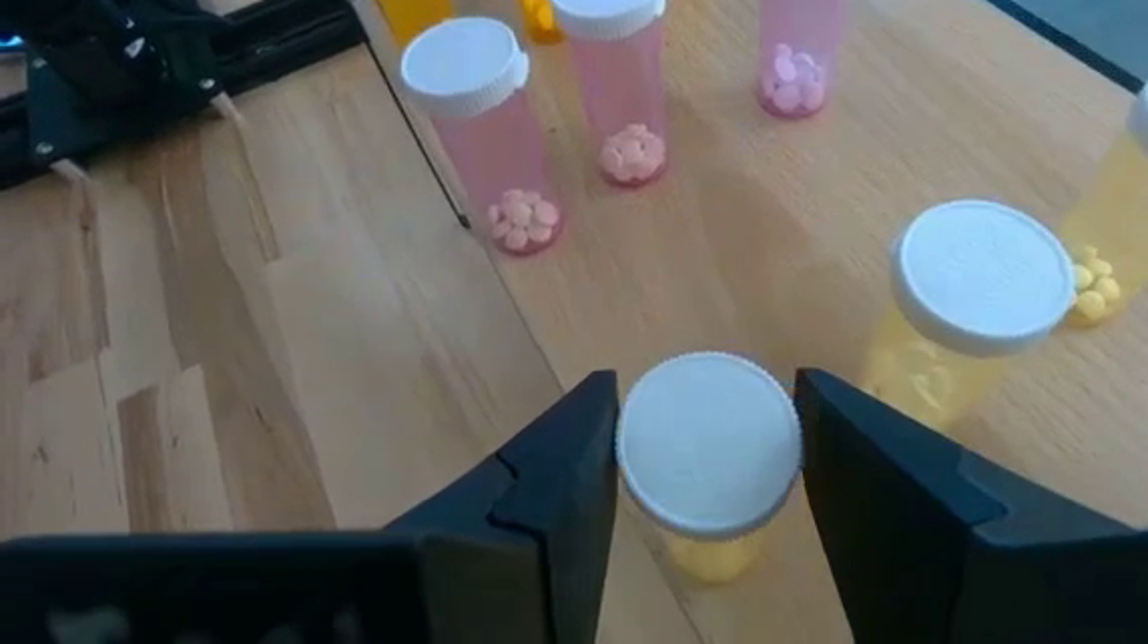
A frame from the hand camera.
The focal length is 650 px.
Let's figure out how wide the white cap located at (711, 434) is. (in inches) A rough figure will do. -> 1 in.
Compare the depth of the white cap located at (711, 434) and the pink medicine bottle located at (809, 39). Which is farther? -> The pink medicine bottle.
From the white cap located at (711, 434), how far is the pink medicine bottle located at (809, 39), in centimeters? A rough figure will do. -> 14 cm.
